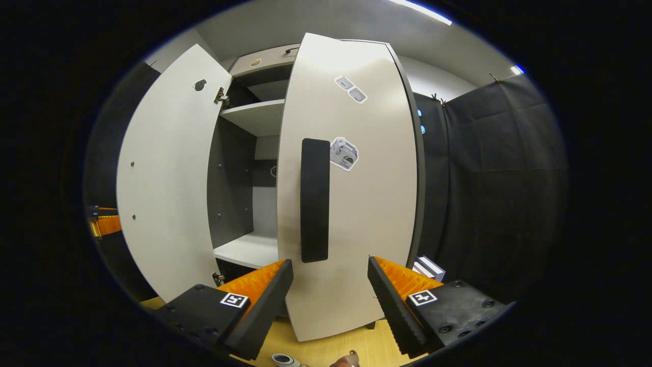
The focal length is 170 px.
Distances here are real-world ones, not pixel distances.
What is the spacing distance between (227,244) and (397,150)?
519 millimetres

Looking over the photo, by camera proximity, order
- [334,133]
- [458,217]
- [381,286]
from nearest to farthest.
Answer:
1. [381,286]
2. [334,133]
3. [458,217]

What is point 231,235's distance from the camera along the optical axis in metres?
0.44

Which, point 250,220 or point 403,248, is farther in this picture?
point 250,220

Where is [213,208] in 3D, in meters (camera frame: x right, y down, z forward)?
(-0.309, 0.065, 0.364)

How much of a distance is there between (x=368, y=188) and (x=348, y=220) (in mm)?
67

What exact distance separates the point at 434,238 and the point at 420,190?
100.4cm

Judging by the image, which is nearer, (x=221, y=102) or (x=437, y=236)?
(x=221, y=102)

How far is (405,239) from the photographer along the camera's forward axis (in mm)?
269

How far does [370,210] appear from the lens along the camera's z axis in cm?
26.5

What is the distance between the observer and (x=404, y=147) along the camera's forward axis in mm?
270

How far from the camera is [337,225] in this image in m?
0.26

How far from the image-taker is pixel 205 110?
0.28m

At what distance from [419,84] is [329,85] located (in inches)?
56.66

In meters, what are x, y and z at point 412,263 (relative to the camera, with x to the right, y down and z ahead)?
(0.175, 0.176, 0.267)

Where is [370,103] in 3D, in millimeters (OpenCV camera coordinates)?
(82, -182, 266)

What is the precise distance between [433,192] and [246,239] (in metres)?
1.11

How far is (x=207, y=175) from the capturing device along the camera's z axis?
34.1 centimetres

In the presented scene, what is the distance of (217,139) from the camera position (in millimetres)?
363

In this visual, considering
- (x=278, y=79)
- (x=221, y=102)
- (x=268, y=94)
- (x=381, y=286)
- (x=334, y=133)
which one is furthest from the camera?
(x=268, y=94)

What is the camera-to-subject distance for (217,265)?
0.34 m

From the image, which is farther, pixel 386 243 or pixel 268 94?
pixel 268 94
